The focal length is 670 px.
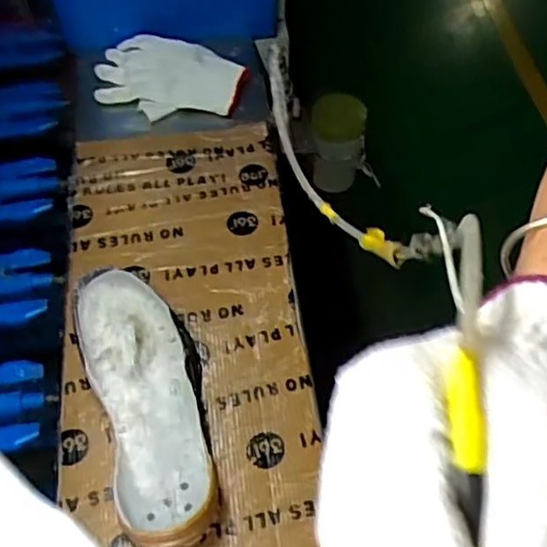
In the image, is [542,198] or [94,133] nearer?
[542,198]

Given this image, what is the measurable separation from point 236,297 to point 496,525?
0.50m

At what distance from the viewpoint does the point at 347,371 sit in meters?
0.25

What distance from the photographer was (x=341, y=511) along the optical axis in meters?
0.24

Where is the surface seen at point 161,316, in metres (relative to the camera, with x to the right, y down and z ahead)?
(-0.108, 0.041, 0.646)

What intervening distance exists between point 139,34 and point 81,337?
18.87 inches

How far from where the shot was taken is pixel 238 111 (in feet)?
2.86

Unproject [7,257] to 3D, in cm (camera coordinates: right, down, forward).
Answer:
(-30.3, -1.8, 77.0)

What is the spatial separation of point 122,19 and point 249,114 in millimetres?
232

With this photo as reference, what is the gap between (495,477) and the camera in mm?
210

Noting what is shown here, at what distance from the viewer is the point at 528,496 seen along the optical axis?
20.8 centimetres

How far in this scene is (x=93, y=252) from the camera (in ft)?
2.37

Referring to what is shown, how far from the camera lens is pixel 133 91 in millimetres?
864

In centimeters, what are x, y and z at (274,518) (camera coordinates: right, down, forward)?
(0.1, 20.7, 57.0)

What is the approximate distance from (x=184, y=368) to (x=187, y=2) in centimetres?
52.3

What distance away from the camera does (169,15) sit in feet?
3.02

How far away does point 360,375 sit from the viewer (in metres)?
0.24

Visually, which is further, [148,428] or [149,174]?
[149,174]

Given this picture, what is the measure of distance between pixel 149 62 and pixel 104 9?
0.12 m

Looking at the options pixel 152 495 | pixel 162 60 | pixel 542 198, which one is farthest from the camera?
pixel 162 60

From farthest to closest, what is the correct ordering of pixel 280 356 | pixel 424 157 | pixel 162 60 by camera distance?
pixel 424 157 → pixel 162 60 → pixel 280 356

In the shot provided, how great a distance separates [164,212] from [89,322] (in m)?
0.17

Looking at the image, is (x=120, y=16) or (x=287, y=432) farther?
(x=120, y=16)
